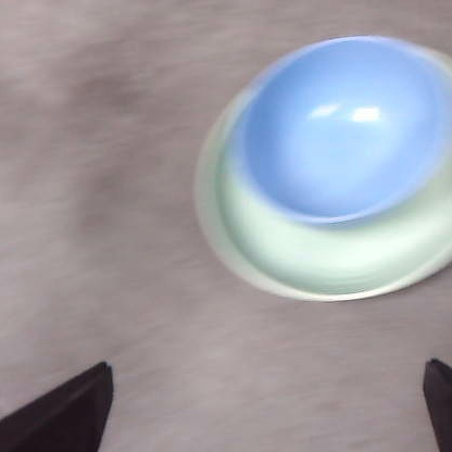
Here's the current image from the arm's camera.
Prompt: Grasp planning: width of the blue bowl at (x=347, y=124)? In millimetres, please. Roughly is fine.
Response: Close to 136 mm.

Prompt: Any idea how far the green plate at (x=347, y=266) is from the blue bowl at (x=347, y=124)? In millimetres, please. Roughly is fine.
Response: 116 mm or so.

